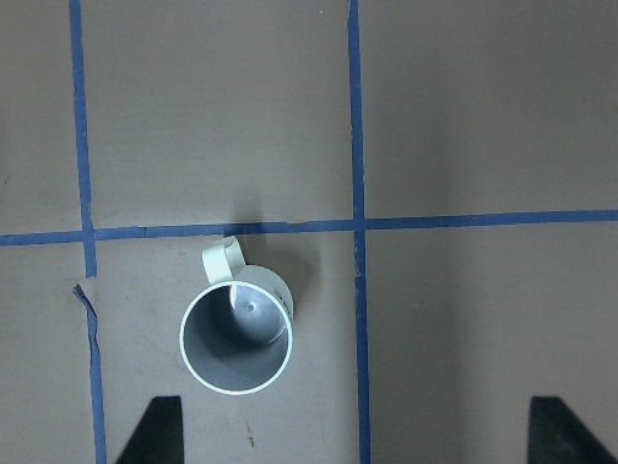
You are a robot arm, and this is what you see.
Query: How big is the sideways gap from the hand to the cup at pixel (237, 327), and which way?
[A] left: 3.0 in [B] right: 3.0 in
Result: A
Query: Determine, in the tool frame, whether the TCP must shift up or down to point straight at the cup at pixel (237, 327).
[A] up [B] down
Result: B
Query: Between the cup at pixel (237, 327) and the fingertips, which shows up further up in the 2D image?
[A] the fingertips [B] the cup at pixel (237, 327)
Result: B
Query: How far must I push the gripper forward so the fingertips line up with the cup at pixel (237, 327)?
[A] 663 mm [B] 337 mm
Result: B
